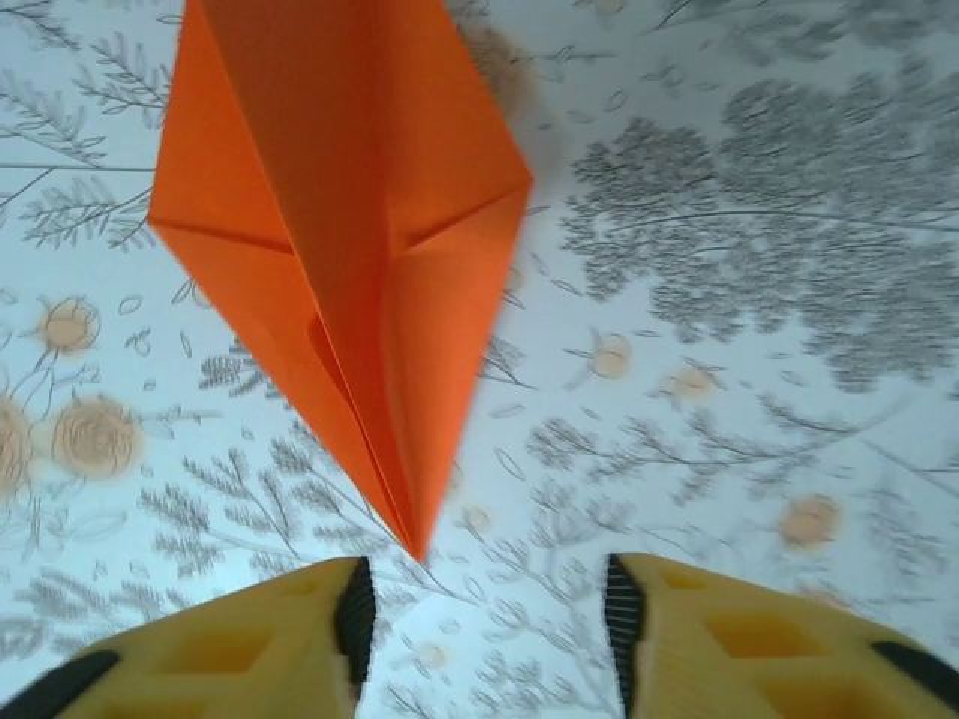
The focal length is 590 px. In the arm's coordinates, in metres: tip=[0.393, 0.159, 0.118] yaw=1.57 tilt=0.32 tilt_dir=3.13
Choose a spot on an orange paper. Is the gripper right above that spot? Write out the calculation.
Orange paper: pixel (370, 173)
Where the gripper would land: (485, 427)
Gap right in the picture: about -0.033 m
Gap up in the picture: about 0.082 m
Picture right, in the arm's axes = (cos(yaw), sin(yaw)) = (cos(1.57), sin(1.57)) = (0.001, 1.000)
Picture up, in the arm's axes = (-sin(yaw), cos(yaw)) = (-1.000, 0.001)
Move = gap right * picture right + gap up * picture up = -0.033 * (0.001, 1.000) + 0.082 * (-1.000, 0.001) = (-0.082, -0.033) m
New position = tip + move = (0.393, 0.159) + (-0.082, -0.033) = (0.311, 0.126) m
Distance to move = sqrt((-0.082)^2 + (-0.033)^2) = 0.088 m
Lined up (within 0.02 m)? 0.088 >= 0.02, so no
